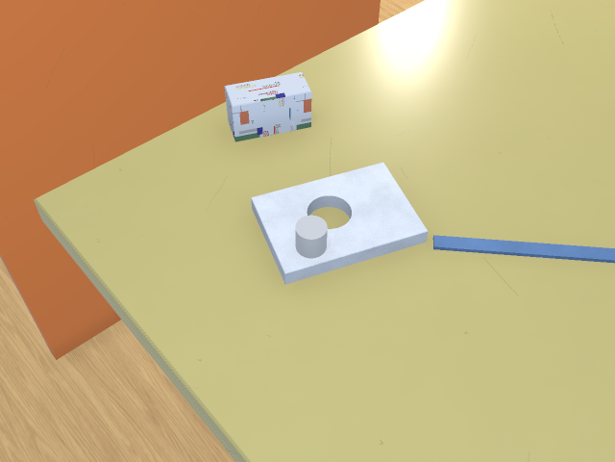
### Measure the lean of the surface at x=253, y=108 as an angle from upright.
1°

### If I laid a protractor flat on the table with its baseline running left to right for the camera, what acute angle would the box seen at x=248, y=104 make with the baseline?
17°

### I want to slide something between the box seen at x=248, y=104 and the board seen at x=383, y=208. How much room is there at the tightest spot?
75 mm

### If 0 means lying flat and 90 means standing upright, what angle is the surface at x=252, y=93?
0°

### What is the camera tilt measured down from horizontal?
49°

